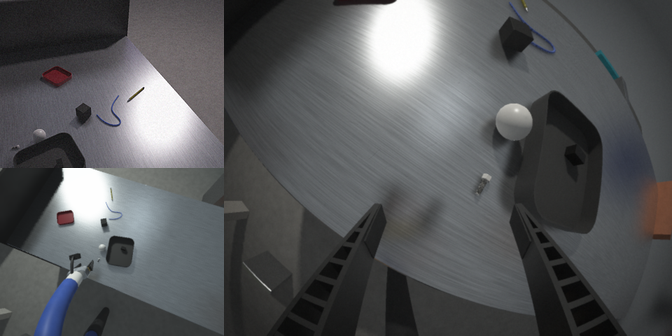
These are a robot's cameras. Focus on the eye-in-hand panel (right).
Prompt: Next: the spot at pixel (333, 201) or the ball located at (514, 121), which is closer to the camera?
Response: the spot at pixel (333, 201)

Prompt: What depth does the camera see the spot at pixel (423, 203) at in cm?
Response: about 17.4 cm

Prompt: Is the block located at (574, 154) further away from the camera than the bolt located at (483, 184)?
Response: yes

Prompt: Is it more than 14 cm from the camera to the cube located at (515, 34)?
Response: yes

